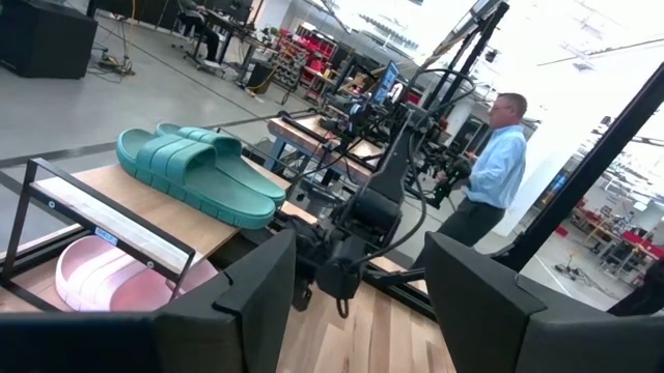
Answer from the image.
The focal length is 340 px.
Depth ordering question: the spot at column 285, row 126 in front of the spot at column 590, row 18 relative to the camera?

Yes.

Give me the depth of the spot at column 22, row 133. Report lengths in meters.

2.08 m.

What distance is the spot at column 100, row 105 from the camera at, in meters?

2.89 m.

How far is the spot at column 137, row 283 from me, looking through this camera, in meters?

0.45 m.

